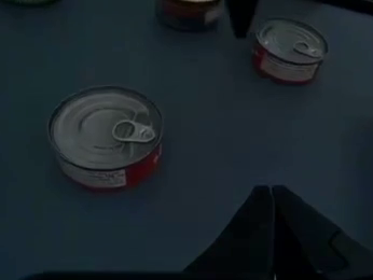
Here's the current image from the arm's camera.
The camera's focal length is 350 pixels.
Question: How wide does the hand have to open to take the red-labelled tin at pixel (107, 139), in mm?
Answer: In reality, the red-labelled tin at pixel (107, 139) is 80 mm wide.

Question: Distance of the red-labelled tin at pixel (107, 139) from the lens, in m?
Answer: From the viewpoint of this photo, the red-labelled tin at pixel (107, 139) is 0.265 m away.

